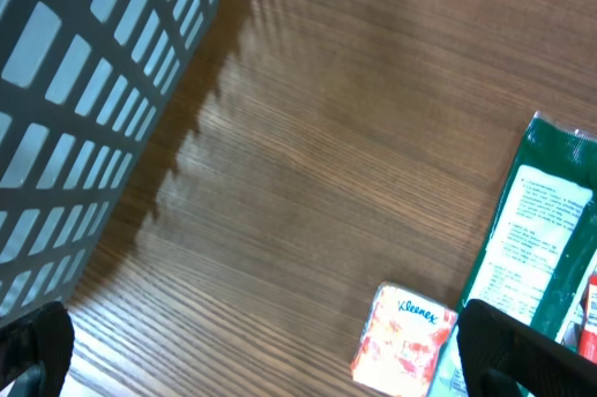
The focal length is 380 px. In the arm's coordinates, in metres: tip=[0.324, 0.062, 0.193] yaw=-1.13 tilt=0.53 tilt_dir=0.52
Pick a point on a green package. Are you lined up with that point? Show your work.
Green package: pixel (560, 239)
Spot straight below the gripper: (278, 252)
Gap right in the picture ≈ 0.211 m
Gap up in the picture ≈ 0.013 m
Picture right, in the arm's axes = (cos(yaw), sin(yaw)) = (cos(-1.13), sin(-1.13)) = (0.427, -0.904)
Picture up, in the arm's axes = (-sin(yaw), cos(yaw)) = (0.904, 0.427)
Move = gap right × picture right + gap up × picture up = 0.211 × (0.427, -0.904) + 0.013 × (0.904, 0.427) = (0.102, -0.185) m
New position = tip + move = (0.324, 0.062) + (0.102, -0.185) = (0.426, -0.123) m
Distance to move = √(0.102² + (-0.185)²) = 0.211 m
Lined up (within 0.02 m)? 0.211 ≥ 0.02, so no
